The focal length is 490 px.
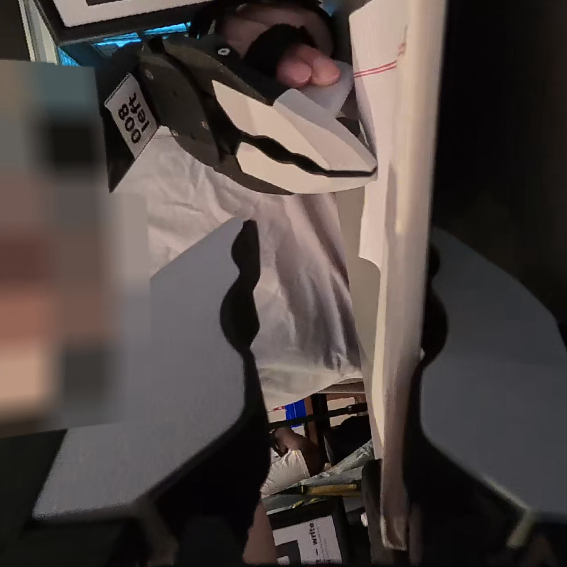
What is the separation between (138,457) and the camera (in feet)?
0.230

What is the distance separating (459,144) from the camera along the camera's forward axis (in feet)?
0.471

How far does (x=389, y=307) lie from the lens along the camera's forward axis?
96mm

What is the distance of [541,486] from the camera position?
0.061 meters

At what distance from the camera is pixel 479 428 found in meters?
0.069

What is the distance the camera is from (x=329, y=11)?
0.315 meters

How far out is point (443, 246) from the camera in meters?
0.110

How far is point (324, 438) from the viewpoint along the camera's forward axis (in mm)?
2236

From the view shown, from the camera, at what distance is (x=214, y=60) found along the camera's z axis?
0.235 m
